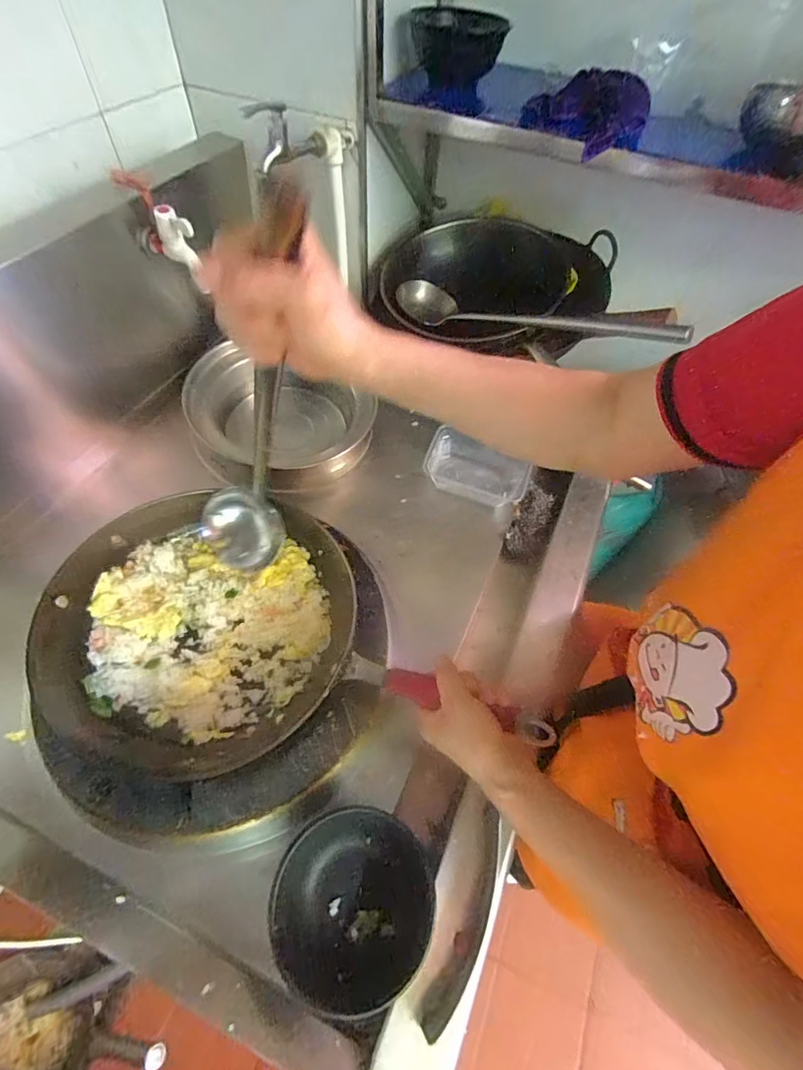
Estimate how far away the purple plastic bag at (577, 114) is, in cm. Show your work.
Edges: (520, 114), (649, 114)
Real size ≈ 17.4 cm
Apparent size = 649 - 520 = 129 px
Focal length ≈ 460 px
Depth = focal length · real size / apparent size = 460 · 17.4 / 129 = 62.0 cm
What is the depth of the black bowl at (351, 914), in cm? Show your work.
Edges: (351, 806), (351, 1023)
Real size ≈ 21.7 cm
Apparent size = 1023 - 806 = 217 px
Depth = focal length · real size / apparent size = 460 · 21.7 / 217 = 46.0 cm
